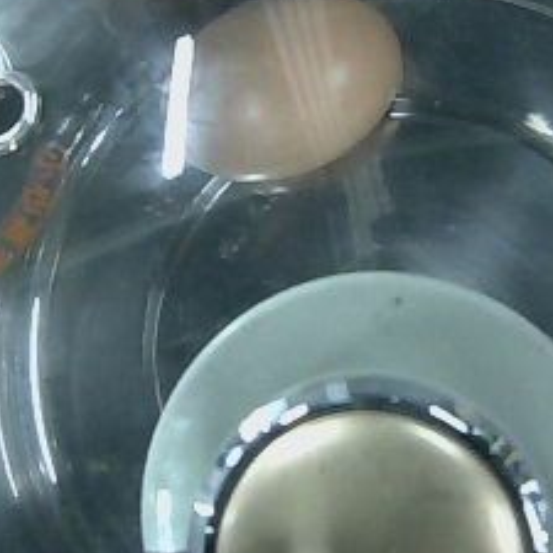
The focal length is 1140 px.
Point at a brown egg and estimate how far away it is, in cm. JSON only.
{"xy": [301, 65], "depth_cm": 26.5}
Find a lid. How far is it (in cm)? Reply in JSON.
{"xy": [507, 40], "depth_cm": 26.3}
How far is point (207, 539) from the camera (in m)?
0.150
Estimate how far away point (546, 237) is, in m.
0.284
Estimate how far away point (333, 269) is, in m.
0.290
